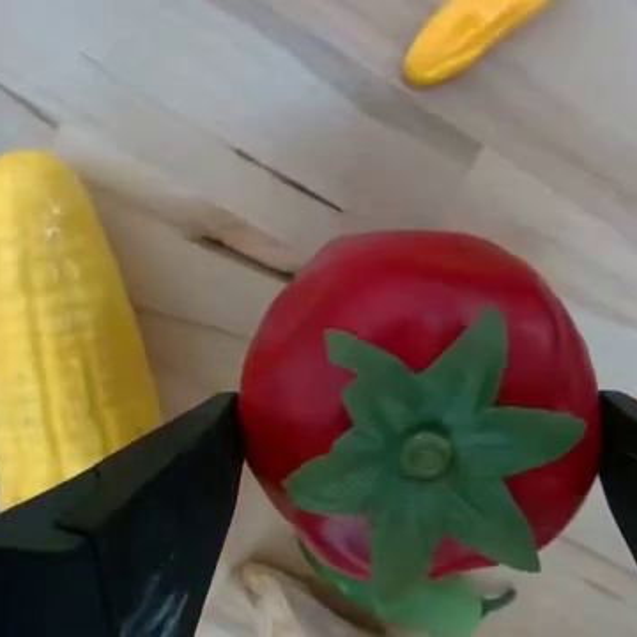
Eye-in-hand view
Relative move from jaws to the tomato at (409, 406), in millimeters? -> left by 4 millimetres, then up by 15 millimetres, then back by 21 millimetres
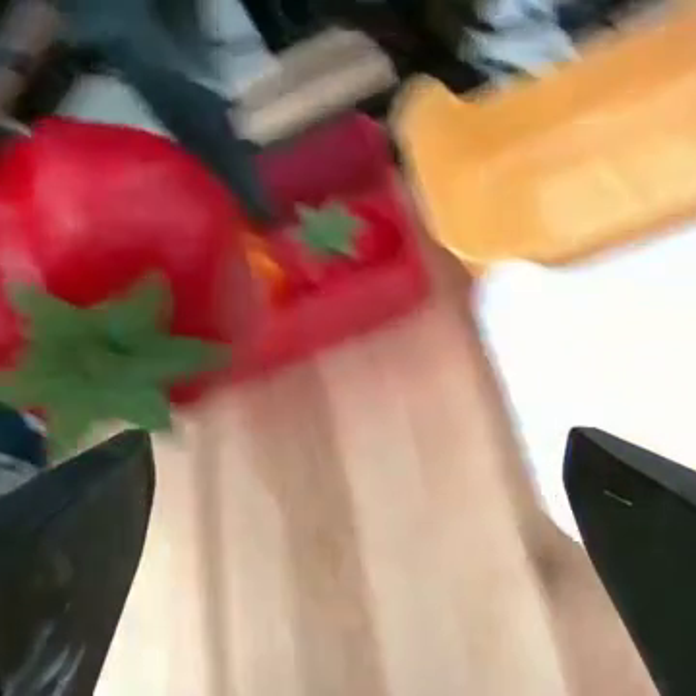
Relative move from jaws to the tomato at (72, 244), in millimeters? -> left by 49 millimetres, then up by 35 millimetres, then forward by 10 millimetres
